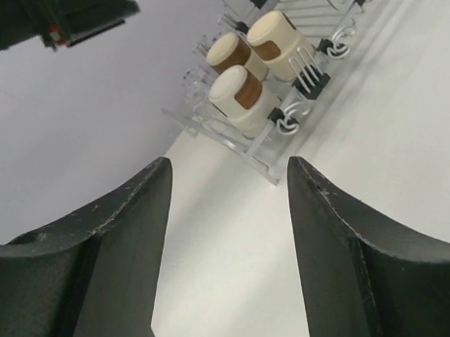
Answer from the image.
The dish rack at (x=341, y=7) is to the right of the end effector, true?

Yes

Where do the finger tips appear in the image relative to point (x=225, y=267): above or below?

Above

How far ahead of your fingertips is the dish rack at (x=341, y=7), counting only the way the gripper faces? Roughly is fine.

~0.38 m

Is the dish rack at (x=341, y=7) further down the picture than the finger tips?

No

